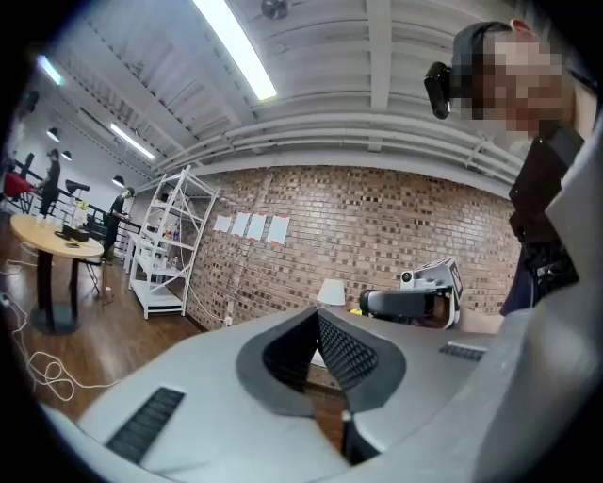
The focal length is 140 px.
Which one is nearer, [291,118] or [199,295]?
[291,118]

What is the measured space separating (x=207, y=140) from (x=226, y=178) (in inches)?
27.44

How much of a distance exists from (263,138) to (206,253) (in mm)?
1689

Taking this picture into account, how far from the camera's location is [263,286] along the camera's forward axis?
135.5 cm

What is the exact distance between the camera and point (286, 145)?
1873 millimetres

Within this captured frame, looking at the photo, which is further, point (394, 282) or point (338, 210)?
point (338, 210)

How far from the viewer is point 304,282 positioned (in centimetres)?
127.3

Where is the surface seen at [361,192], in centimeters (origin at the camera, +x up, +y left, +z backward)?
(44.4, -51.6, -139.6)

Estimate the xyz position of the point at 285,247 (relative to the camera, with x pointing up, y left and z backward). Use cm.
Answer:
(-12.0, 26.8, -142.3)

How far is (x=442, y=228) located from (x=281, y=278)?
5.412 feet

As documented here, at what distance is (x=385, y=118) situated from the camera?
100.4 cm

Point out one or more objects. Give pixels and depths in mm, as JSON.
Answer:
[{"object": "lamp", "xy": [330, 292], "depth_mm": 967}]

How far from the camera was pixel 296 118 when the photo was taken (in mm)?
1244

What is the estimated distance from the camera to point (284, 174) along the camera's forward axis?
172.8cm

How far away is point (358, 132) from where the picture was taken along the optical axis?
1.206m

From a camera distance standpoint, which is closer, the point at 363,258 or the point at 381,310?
the point at 381,310

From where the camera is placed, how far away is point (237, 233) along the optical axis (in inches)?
64.20

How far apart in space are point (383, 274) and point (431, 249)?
511mm
